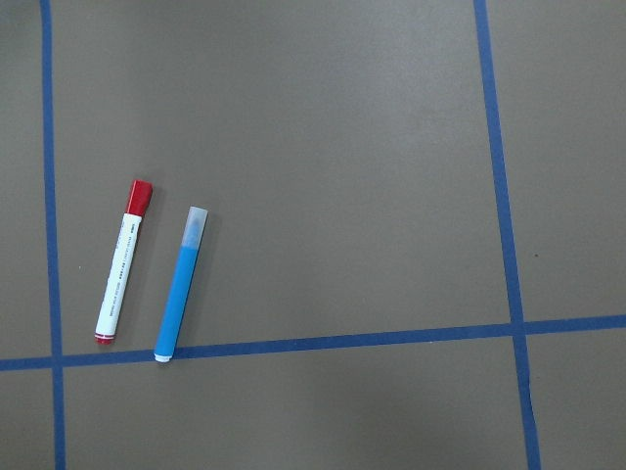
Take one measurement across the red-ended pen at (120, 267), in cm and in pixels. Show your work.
Physical span ≈ 14.2 cm
Endpoints: (101, 342), (143, 181)
Apparent span = √((143 − 101)² + (342 − 181)²) = 166 px
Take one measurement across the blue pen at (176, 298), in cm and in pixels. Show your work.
Physical span ≈ 13.2 cm
Endpoints: (161, 362), (199, 209)
Apparent span = √((199 − 161)² + (362 − 209)²) = 158 px
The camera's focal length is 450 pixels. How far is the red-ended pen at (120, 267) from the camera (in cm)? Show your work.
Distance = focal length × physical span / apparent span = 450 × 14.2 / 166 = 38.5 cm
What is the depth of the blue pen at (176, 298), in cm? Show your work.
Distance = focal length × physical span / apparent span = 450 × 13.2 / 158 = 37.6 cm
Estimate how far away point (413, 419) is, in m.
0.364
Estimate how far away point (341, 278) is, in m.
0.380
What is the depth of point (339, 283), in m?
0.380
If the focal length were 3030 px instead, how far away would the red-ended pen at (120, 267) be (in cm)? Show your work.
Distance = focal length × physical span / apparent span = 3030 × 14.2 / 166 = 259.2 cm
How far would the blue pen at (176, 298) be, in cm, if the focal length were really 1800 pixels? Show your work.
Distance = focal length × physical span / apparent span = 1800 × 13.2 / 158 = 150.4 cm
